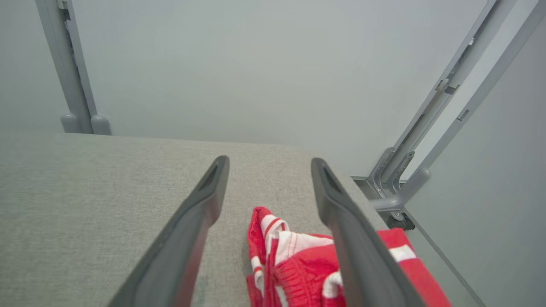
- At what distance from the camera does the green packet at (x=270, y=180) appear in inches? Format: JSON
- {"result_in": null}
